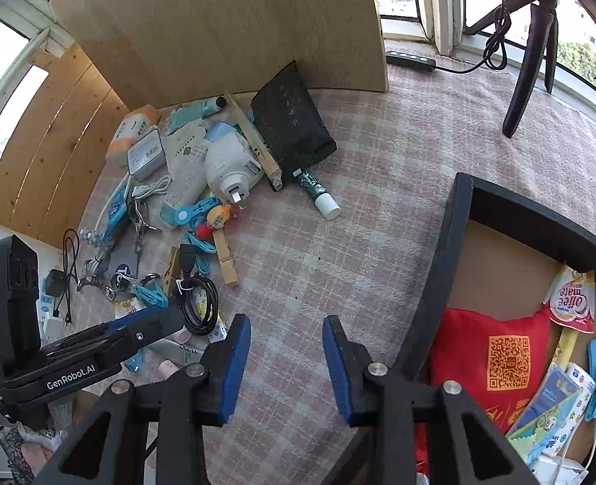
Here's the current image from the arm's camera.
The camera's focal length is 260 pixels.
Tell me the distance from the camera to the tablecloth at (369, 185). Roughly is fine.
about 22 cm
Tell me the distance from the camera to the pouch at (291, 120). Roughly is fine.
about 23 cm
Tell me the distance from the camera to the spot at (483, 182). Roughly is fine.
about 14 cm
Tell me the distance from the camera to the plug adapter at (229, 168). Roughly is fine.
about 22 cm
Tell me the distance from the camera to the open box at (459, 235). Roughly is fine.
about 14 cm
